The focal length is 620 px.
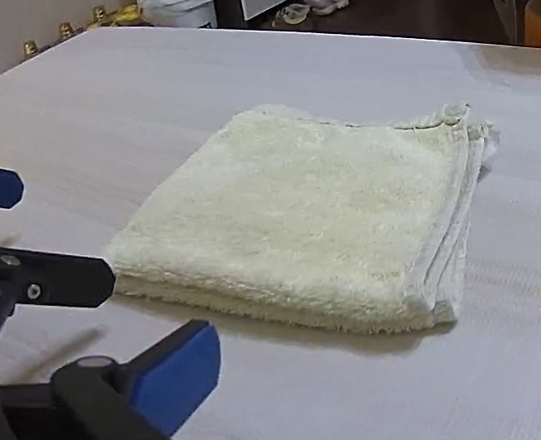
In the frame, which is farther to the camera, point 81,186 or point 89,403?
point 81,186

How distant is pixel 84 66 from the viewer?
0.550m

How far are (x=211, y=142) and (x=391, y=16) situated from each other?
230.2 centimetres

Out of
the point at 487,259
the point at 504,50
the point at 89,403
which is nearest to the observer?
the point at 89,403

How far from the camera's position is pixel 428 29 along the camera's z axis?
2208 mm

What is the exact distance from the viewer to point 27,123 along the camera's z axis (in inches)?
18.13

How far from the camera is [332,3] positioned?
8.295 ft

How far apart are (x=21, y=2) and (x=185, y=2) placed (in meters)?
0.588

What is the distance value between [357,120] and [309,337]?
0.578 feet

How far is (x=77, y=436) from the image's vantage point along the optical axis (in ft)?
0.264

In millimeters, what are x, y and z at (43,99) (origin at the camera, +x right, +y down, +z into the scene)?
(-199, -99, 499)

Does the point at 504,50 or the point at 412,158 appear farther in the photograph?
the point at 504,50

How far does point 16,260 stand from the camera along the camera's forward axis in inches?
7.59

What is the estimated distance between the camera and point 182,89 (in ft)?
1.475

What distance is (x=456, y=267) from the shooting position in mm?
217

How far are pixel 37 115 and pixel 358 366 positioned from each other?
369mm

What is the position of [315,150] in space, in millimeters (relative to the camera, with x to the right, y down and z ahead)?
(21, -33, 292)

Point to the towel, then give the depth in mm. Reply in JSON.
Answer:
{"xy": [302, 219], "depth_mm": 250}
